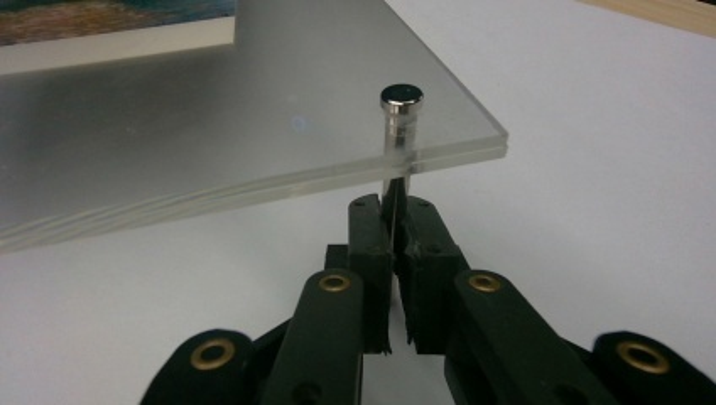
depth diff the point at (674, 59) - the point at (573, 282) (m):
0.068
deeper of the point at (686, 211) and the point at (102, 377):
point at (686, 211)
the point at (674, 59)–the point at (686, 211) distance (m):
0.101
range to the point at (667, 78) (m):
0.177
lens-to-point at (294, 280) distance (m):
0.119
the point at (698, 164) distance from lens (m):
0.145
